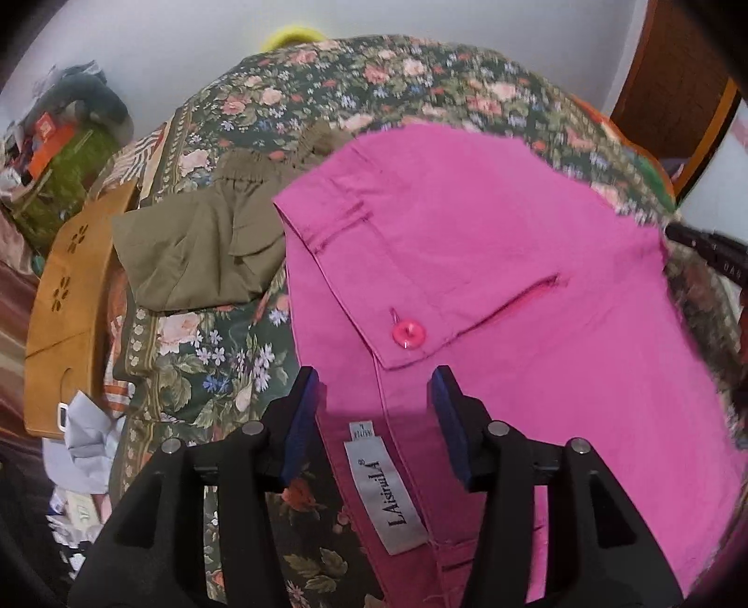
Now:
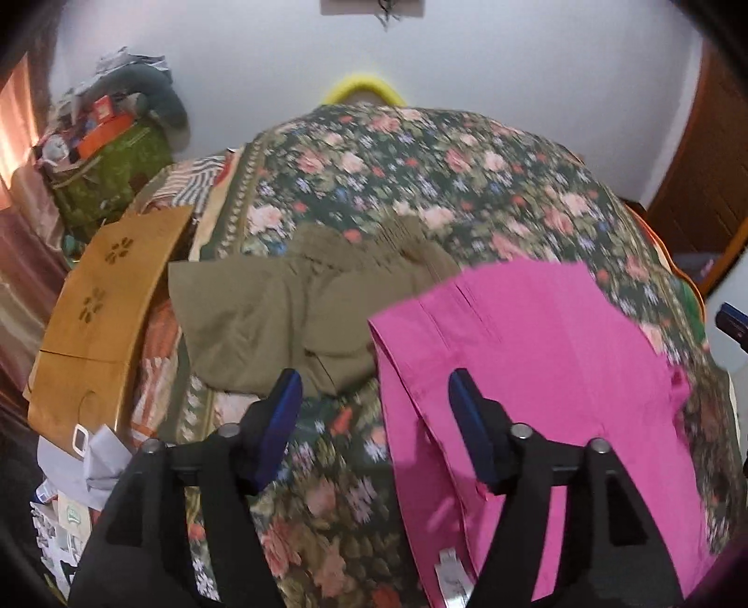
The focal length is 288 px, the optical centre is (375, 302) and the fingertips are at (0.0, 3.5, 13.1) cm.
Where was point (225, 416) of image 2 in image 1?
[165, 335]
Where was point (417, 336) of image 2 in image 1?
[315, 198]
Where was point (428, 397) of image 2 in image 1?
[328, 250]
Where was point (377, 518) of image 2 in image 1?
[274, 383]
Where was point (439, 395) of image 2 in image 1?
[335, 243]
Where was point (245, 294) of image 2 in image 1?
[176, 225]
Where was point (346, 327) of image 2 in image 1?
[265, 225]
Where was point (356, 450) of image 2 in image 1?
[262, 322]
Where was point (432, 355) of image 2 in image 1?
[331, 211]
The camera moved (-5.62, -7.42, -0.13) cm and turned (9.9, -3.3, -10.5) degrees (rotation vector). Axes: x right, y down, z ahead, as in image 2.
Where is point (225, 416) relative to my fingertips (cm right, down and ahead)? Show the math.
In image 1: (165, 335)
Lens distortion: too large to triangulate
Depth ≈ 23.6 cm
Right of the camera ≈ -14.5 cm
Down from the camera ≈ 11.1 cm
From the fingertips = (right, down, depth) - fingertips = (-14.5, 11.1, 23.6) - (0.0, 3.5, 13.1) = (-14.5, 7.6, 10.5) cm
Between the fingers? no
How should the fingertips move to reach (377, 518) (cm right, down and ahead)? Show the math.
In image 1: (274, 383)
Lens distortion: too large to triangulate
Depth ≈ 14.2 cm
Right of the camera ≈ 0.1 cm
Down from the camera ≈ 13.5 cm
From the fingertips = (right, down, depth) - fingertips = (0.1, 13.5, 14.2) - (0.0, 3.5, 13.1) = (0.1, 10.0, 1.1) cm
Between the fingers? no
